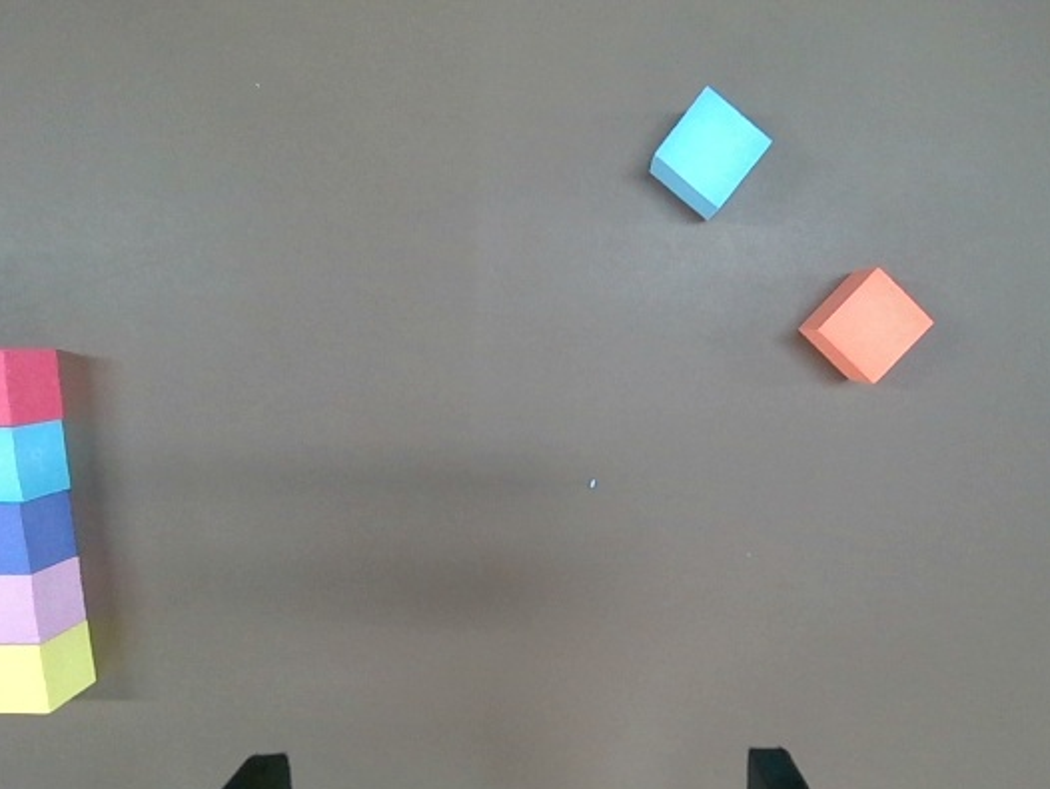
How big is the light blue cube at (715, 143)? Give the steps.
Physical span ≈ 7.1 cm
Edge pixels: (675, 195), (739, 114)
Span in pixels = √((739 − 675)² + (195 − 114)²) = 103 px
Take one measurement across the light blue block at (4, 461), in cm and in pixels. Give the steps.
Physical span ≈ 5.8 cm
Edge pixels: (2, 428), (7, 502)
Span in pixels = √((7 − 2)² + (502 − 428)²) = 74 px
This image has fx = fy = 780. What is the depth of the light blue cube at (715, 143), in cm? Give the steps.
Distance from the camera = focal length × physical span ÷ span in pixels = 780 × 7.1 ÷ 103 = 53.8 cm
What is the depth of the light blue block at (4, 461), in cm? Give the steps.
Distance from the camera = focal length × physical span ÷ span in pixels = 780 × 5.8 ÷ 74 = 61.1 cm
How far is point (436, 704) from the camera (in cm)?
69.2
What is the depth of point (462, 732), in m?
0.696
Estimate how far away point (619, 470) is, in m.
0.648
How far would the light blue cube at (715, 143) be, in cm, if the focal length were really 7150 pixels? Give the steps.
Distance from the camera = focal length × physical span ÷ span in pixels = 7150 × 7.1 ÷ 103 = 492.9 cm
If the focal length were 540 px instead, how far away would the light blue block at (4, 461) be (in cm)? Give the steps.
Distance from the camera = focal length × physical span ÷ span in pixels = 540 × 5.8 ÷ 74 = 42.3 cm
